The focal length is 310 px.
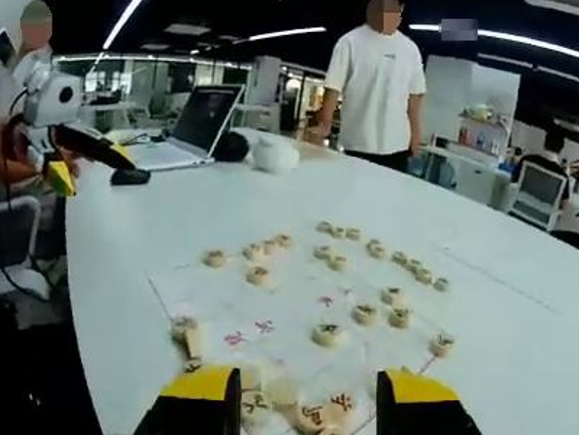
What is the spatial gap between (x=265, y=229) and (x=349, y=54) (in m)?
1.292

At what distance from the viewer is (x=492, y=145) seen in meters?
3.155

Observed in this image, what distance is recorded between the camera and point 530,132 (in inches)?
158.26

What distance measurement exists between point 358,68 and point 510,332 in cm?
143.1

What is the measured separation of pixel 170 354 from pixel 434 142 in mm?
4736

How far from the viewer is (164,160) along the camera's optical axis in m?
0.821

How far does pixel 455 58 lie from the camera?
159.23 inches

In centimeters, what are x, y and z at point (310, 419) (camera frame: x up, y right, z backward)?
(-14.8, 1.3, -18.9)

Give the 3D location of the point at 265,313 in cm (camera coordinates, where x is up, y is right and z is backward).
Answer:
(-10.3, -2.6, -31.8)

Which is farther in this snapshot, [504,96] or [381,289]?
[504,96]

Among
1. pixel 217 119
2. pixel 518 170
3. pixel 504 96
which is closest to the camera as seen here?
pixel 217 119

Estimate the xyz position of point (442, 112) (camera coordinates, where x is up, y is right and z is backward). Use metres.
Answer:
(1.758, 2.478, -4.381)

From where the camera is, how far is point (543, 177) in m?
1.879

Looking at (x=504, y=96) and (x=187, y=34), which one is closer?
(x=504, y=96)

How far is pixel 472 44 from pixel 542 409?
5169 mm

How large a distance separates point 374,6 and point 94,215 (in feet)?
5.180

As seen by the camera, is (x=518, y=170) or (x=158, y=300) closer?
(x=158, y=300)

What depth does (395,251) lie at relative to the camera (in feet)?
1.575

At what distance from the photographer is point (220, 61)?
19.265ft

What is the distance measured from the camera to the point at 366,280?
1.327 ft

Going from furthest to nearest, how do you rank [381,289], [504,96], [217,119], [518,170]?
1. [504,96]
2. [518,170]
3. [217,119]
4. [381,289]

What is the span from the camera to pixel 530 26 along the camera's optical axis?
2251 millimetres

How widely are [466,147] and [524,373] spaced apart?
13.054ft
